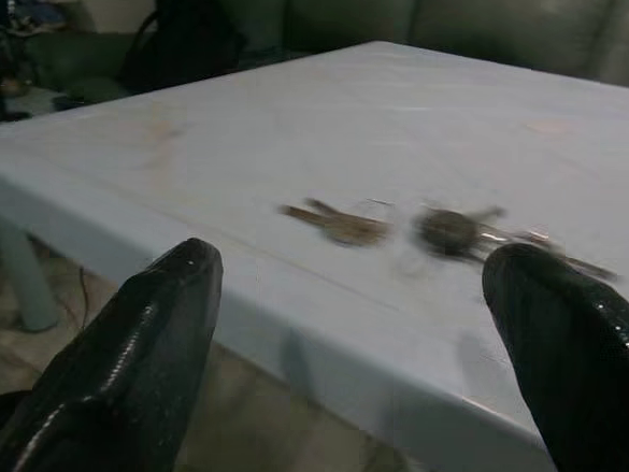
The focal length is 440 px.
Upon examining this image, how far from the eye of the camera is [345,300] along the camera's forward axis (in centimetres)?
20.2

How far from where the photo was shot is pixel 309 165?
0.33 metres

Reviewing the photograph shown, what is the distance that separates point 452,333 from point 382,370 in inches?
1.50

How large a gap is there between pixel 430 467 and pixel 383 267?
0.307 ft

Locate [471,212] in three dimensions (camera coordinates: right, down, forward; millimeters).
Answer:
(100, -15, 276)

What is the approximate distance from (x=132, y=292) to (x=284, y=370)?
13.7 centimetres

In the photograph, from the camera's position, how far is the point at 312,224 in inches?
10.01

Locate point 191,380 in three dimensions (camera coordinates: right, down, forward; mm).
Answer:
(-22, 26, 78)

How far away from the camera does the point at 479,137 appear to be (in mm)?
416

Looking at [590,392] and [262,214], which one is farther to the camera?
[262,214]

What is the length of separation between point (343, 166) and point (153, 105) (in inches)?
8.27

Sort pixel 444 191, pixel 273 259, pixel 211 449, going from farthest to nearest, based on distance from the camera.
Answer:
pixel 211 449
pixel 444 191
pixel 273 259

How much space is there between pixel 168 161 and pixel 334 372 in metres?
0.21

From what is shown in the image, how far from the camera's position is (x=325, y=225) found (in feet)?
0.83

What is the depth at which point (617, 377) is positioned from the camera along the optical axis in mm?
61

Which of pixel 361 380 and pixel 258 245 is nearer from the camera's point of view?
pixel 361 380

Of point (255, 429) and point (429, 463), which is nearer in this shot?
point (429, 463)

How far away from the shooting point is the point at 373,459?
34.30 inches

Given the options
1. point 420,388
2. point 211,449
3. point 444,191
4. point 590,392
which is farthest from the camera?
point 211,449

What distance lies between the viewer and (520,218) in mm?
274

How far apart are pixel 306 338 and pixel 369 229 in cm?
8.7

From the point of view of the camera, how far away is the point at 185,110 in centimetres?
41.7

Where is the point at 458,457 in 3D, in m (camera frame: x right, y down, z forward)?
(0.054, 0.083, 0.162)
